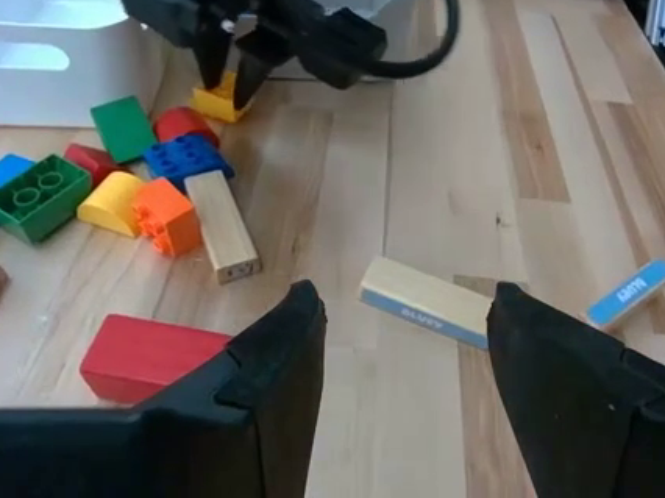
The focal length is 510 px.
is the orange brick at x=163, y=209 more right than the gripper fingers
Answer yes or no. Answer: No.
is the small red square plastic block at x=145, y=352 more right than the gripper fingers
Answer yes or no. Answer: No.
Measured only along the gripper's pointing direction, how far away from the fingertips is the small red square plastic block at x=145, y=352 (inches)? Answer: 3.7 inches.
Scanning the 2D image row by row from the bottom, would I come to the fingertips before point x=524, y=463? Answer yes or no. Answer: No.
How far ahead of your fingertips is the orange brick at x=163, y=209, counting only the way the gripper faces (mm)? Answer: 166 millimeters.
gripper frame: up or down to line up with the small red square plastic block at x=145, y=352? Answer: Down.
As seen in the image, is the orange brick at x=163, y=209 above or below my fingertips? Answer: Above.
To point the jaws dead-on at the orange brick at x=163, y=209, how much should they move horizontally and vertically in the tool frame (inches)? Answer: Left: 4.6 inches; down: 1.3 inches.
